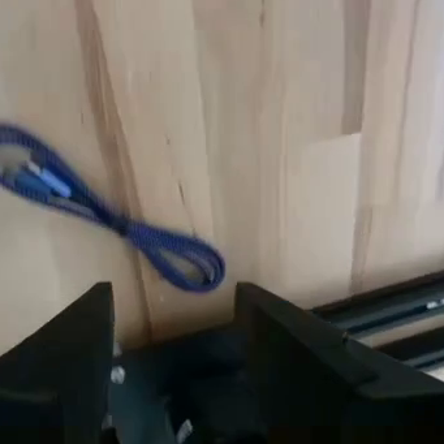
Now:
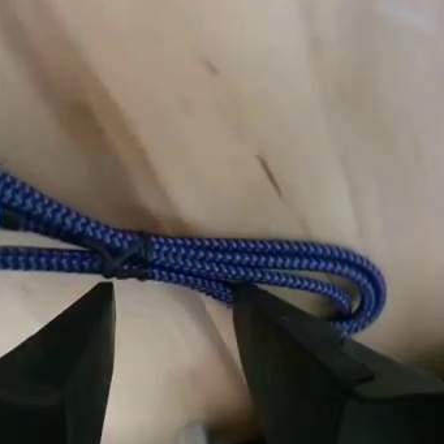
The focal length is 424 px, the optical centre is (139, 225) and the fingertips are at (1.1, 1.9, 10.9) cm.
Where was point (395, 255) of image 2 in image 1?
[229, 244]
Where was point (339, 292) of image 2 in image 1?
[206, 266]
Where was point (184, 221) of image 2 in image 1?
[140, 206]
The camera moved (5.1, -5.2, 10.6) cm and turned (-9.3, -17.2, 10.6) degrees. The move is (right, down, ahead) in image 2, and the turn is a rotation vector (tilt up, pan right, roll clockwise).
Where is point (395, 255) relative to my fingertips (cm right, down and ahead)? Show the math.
Same point in image 1: (229, 244)
Lens distortion: small
Corrected for the turn = (229, 244) rotated by (9.3, 17.2, -10.6) degrees = (372, 141)
Parallax in y = 141 − 255 = -114 px
Pixels from centre = 141 − 225 = -84 px
Depth = (focal length × move down − pixels from centre × move ahead) / parallax = (424 × (-5.2) − (-84) × 10.6) / (-114) = (-2204.8 − (-890.4)) / (-114) = -1314.4 / (-114) = 11.5 cm
Right of the camera = (x − centre x) × depth / focal length = (395 − 139) × 11.5 / 424 = 6.9 cm
Down from the camera = (y − centre y) × depth / focal length = (255 − 225) × 11.5 / 424 = 0.8 cm
Offset = (right, down, depth) − fingertips = (6.9, 0.8, 11.5) − (1.1, 1.9, 10.9) = (5.8, -1.1, 0.6) cm
If I closed now, would that point be between the fingertips? no
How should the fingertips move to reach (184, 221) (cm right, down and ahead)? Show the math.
Same point in image 1: (140, 206)
Lens distortion: small
Corrected for the turn = (140, 206) rotated by (9.3, 17.2, -10.6) degrees = (262, 121)
Parallax in y = 121 − 221 = -100 px
Pixels from centre = 121 − 225 = -104 px
Depth = (focal length × move down − pixels from centre × move ahead) / parallax = (424 × (-5.2) − (-104) × 10.6) / (-100) = (-2204.8 − (-1102.4)) / (-100) = -1102.4 / (-100) = 11.0 cm
Right of the camera = (x − centre x) × depth / focal length = (184 − 139) × 11.0 / 424 = 1.2 cm
Down from the camera = (y − centre y) × depth / focal length = (221 − 225) × 11.0 / 424 = -0.1 cm
Offset = (right, down, depth) − fingertips = (1.2, -0.1, 11.0) − (1.1, 1.9, 10.9) = (0.1, -2.0, 0.1) cm
If I closed now, would that point be between the fingertips? maybe
